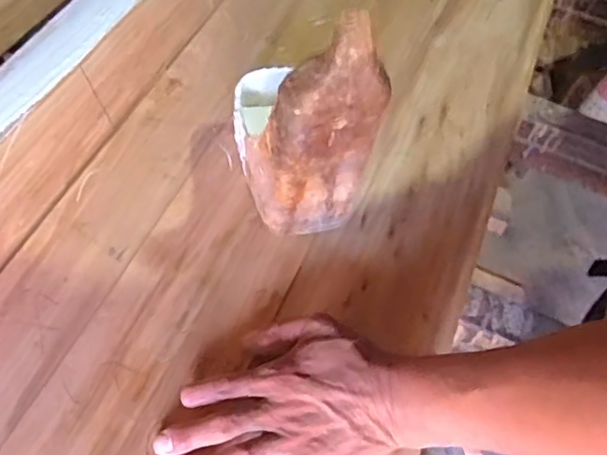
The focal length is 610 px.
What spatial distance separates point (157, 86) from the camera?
63.7 cm

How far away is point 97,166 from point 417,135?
330mm

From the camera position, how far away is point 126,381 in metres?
0.46

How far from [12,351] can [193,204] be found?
0.673ft

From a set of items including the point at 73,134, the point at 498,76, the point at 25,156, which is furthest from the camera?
the point at 498,76

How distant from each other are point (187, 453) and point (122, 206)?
0.23 meters

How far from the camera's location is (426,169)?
0.64m

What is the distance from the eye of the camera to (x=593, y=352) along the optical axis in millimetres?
343

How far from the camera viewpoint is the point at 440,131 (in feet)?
2.20

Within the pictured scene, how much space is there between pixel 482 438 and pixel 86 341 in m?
0.30

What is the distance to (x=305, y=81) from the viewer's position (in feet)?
1.39

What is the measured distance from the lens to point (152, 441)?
17.19 inches

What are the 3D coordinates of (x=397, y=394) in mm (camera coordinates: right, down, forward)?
(63, 116, 431)

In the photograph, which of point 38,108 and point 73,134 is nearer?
point 38,108

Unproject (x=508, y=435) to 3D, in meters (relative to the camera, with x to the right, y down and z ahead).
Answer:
(0.120, 0.124, 0.377)

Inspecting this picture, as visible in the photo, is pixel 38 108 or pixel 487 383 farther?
pixel 38 108

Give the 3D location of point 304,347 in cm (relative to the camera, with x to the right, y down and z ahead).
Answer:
(0.0, 8.9, 45.5)

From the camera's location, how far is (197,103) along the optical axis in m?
0.64

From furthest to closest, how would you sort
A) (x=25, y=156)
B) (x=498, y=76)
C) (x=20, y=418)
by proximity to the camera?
(x=498, y=76)
(x=25, y=156)
(x=20, y=418)

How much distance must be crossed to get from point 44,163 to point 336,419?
31.7cm

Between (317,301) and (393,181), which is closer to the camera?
(317,301)

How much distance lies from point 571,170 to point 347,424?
537 millimetres

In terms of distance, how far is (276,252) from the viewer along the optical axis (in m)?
0.55
